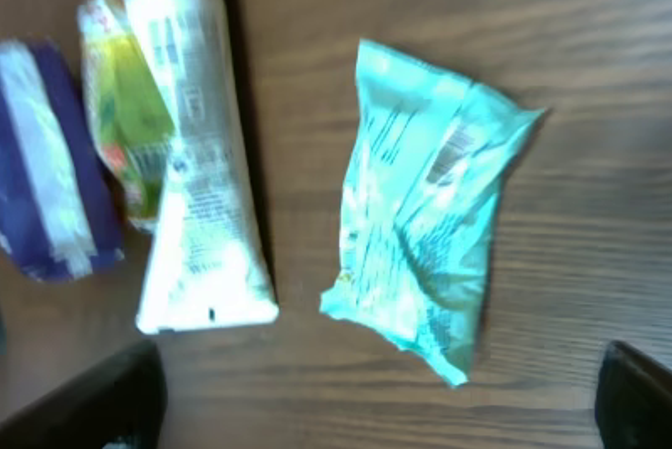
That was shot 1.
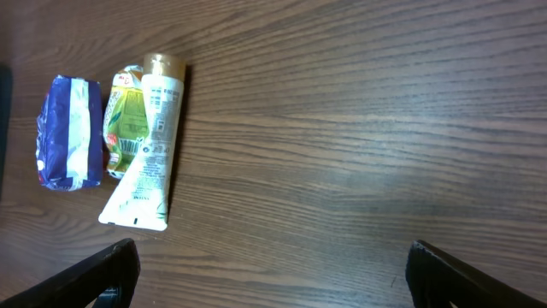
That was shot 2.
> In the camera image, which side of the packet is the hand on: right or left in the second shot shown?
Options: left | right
right
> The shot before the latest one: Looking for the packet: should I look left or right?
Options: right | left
right
